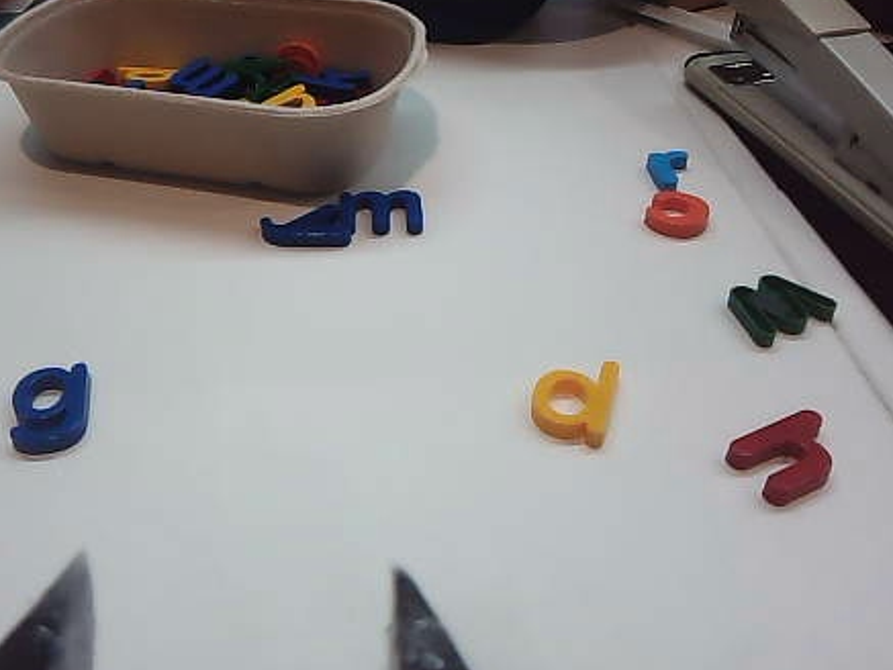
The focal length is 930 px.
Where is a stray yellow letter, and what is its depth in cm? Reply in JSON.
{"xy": [577, 403], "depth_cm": 28.5}
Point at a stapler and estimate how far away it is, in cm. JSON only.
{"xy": [855, 99], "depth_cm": 35.3}
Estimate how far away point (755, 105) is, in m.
0.412
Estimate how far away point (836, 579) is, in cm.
23.4
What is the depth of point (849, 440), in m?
0.270
